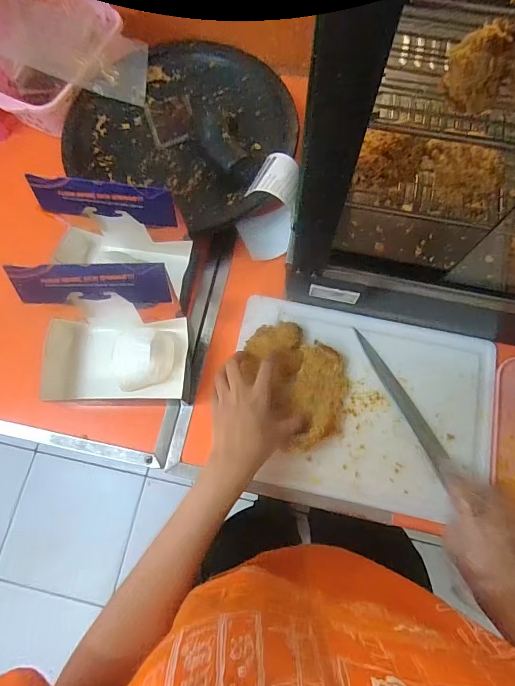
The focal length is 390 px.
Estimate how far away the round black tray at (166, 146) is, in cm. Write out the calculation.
Edge pixels: (61, 137), (298, 137)
Real size ≈ 36.8 cm
Apparent size = 298 − 61 = 237 px
Depth = focal length × real size ÷ apparent size = 390 × 36.8 ÷ 237 = 60.6 cm
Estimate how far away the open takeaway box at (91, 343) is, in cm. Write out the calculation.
Edge pixels: (8, 278), (168, 279)
Real size ≈ 19.8 cm
Apparent size = √((168 − 8)² + (279 − 278)²) = 160 px
Depth = focal length × real size ÷ apparent size = 390 × 19.8 ÷ 160 = 48.3 cm
